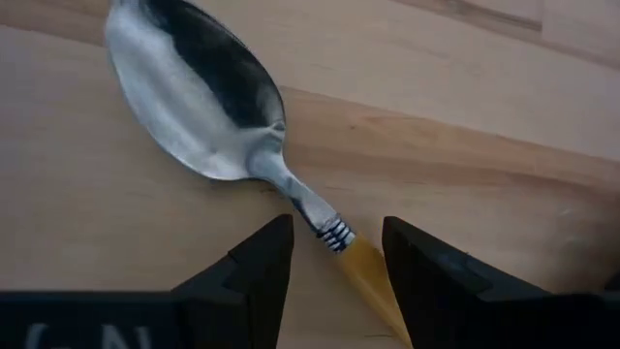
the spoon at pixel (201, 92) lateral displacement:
Left by 0.044 meters
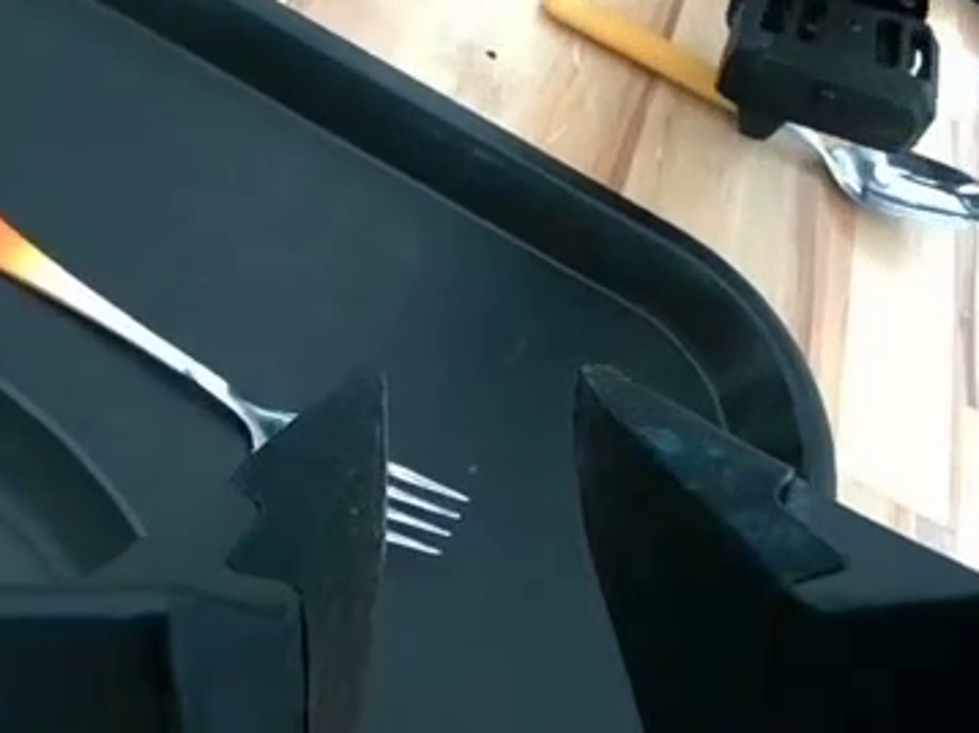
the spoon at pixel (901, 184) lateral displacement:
Right by 0.186 meters
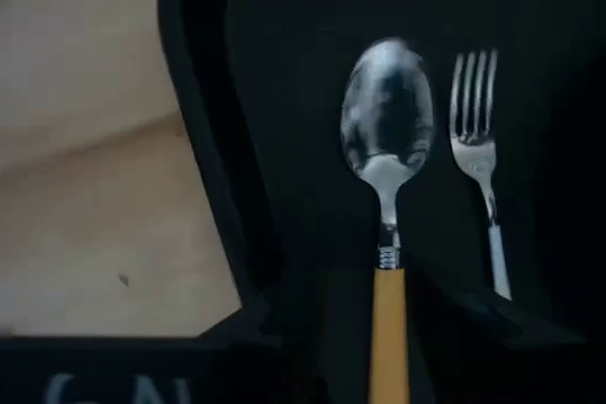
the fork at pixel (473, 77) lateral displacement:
Right by 0.046 meters
